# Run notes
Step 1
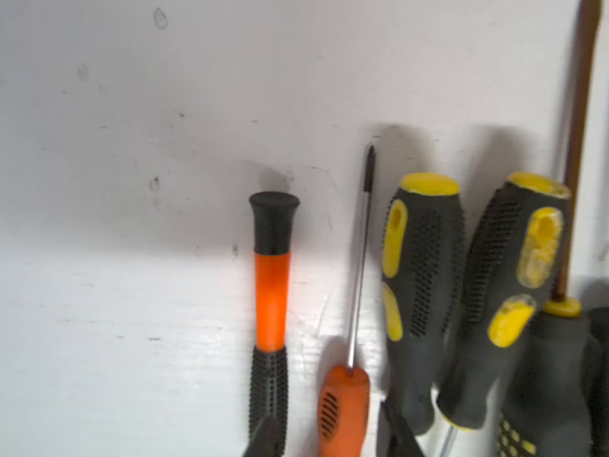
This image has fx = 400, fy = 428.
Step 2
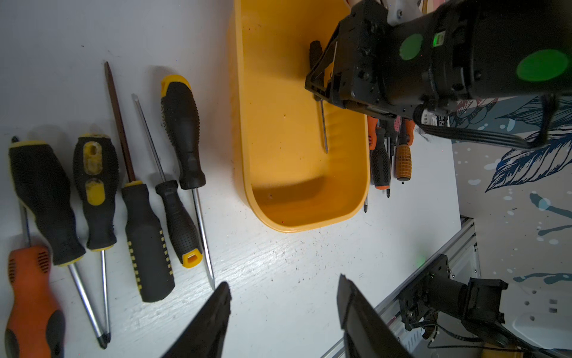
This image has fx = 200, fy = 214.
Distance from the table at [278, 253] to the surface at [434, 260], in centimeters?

42.4 cm

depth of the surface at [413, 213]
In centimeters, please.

42.1 cm

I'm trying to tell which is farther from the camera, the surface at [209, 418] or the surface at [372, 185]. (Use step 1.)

The surface at [209, 418]

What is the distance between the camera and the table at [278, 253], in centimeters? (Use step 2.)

25.0 cm

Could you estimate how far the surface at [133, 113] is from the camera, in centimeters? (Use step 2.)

17.8 cm

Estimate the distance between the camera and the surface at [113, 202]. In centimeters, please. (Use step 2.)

15.7 cm

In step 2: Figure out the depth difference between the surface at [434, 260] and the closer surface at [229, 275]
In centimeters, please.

24.5 cm

